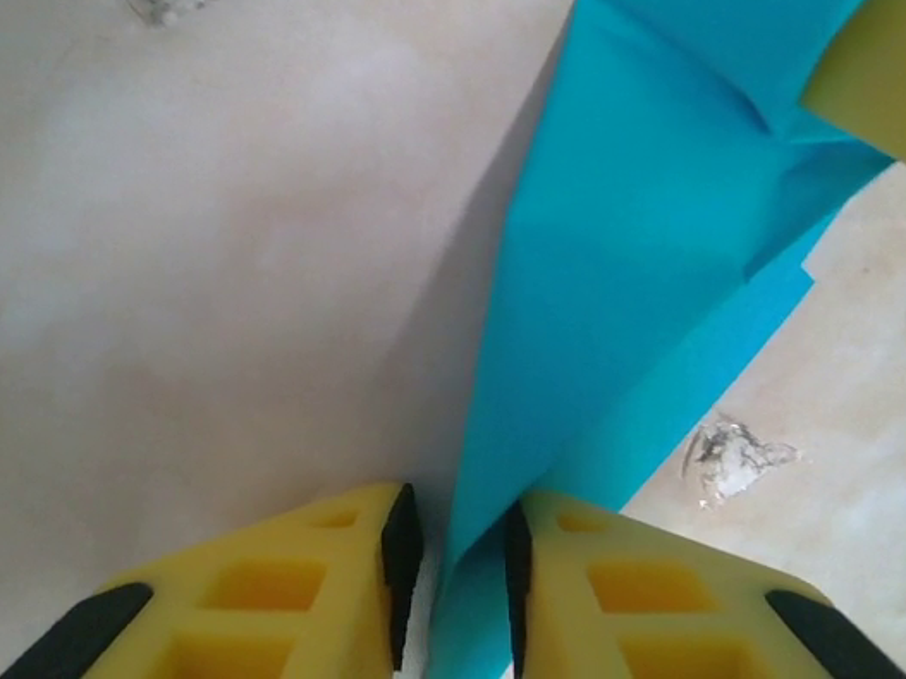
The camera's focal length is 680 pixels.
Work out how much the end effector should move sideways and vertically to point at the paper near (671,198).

Right 2.7 centimeters, then up 4.3 centimeters

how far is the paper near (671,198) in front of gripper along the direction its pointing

Roughly 1.1 centimeters

